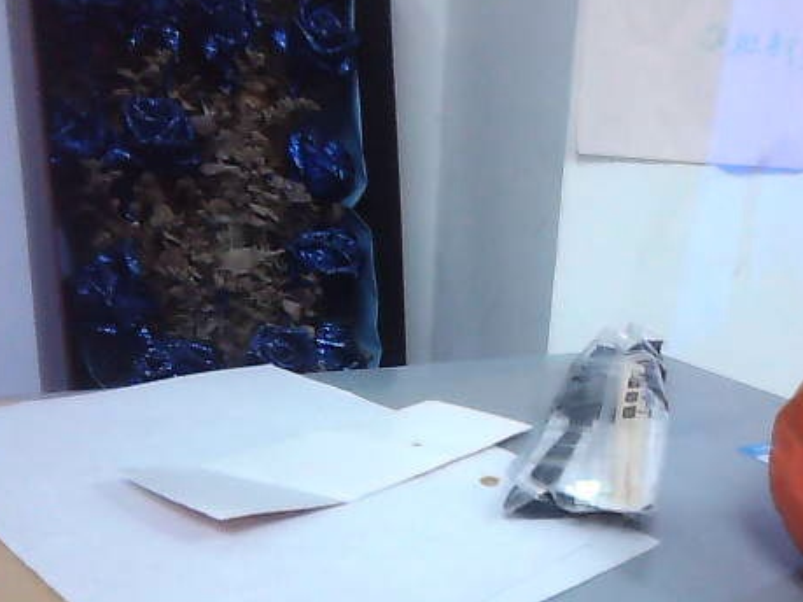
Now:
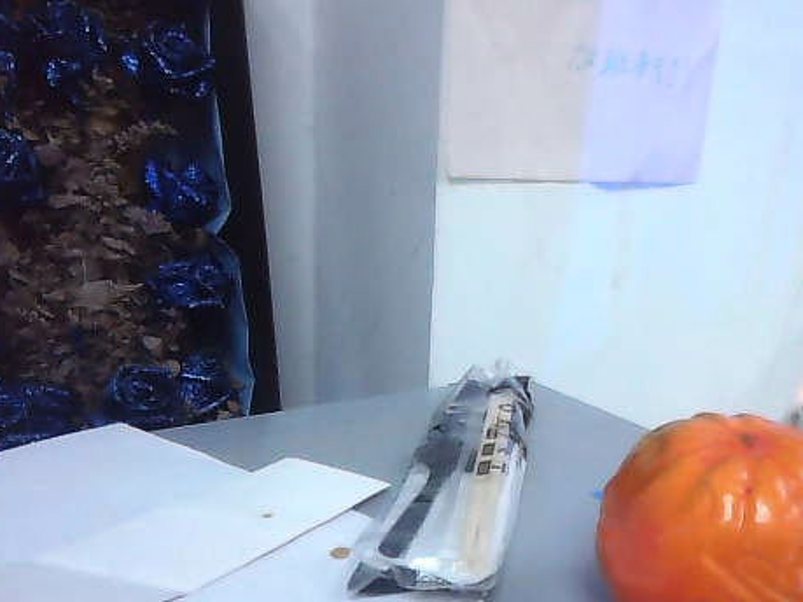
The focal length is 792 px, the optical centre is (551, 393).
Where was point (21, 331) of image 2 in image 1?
[172, 290]
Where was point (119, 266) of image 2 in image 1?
[263, 234]
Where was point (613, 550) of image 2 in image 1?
[792, 472]
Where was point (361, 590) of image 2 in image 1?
[517, 510]
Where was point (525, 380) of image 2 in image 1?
[658, 345]
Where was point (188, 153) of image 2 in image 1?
[328, 130]
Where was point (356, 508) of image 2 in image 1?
[499, 445]
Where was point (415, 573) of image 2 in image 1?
[572, 498]
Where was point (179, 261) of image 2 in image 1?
[318, 231]
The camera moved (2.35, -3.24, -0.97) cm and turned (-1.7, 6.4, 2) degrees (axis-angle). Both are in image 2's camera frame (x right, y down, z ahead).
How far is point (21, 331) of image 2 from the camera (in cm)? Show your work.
Match in image 1: (172, 290)
Lens distortion: small
Corrected for the turn = (172, 290) rotated by (1.7, -6.4, -2) degrees = (51, 274)
Parallax in y = 274 - 331 = -57 px
Pixels from centre = 274 - 393 = -119 px
Depth = (focal length * move down - pixels from centre * move ahead) / parallax = (792 * (-3.24) - (-119) * (-0.97)) / (-57) = (-2566.08 - 115.43) / (-57) = -2681.51 / (-57) = 47.0 cm
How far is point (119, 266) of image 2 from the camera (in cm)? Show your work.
Match in image 1: (263, 234)
Lens distortion: small
Corrected for the turn = (263, 234) rotated by (1.7, -6.4, -2) degrees = (150, 213)
Parallax in y = 213 - 266 = -53 px
Pixels from centre = 213 - 393 = -180 px
Depth = (focal length * move down - pixels from centre * move ahead) / parallax = (792 * (-3.24) - (-180) * (-0.97)) / (-53) = (-2566.08 - 174.6) / (-53) = -2740.68 / (-53) = 51.7 cm
